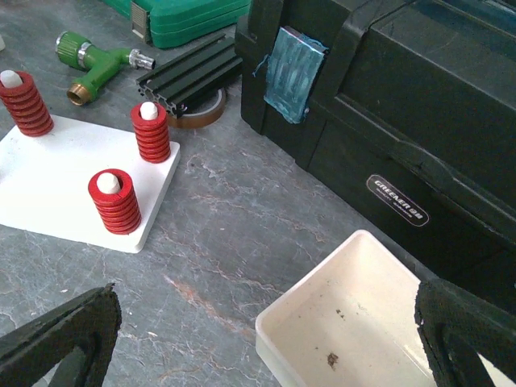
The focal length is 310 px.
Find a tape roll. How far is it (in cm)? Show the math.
Location: (194, 120)
Edge pixels: (174, 127), (225, 101)
Size in pixels = sqrt((225 - 174)**2 + (127 - 101)**2) = 57 px
Physical size ~ 6.9 cm
Depth = focal length * physical size / size in pixels = 310 * 6.9 / 57 = 37.5 cm
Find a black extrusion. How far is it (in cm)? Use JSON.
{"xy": [180, 85], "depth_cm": 34.3}
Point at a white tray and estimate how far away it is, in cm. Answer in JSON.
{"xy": [350, 310], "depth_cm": 26.2}
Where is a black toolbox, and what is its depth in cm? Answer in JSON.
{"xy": [407, 129], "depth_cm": 22.6}
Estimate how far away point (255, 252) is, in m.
0.281
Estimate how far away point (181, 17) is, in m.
0.408
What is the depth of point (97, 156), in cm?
29.6
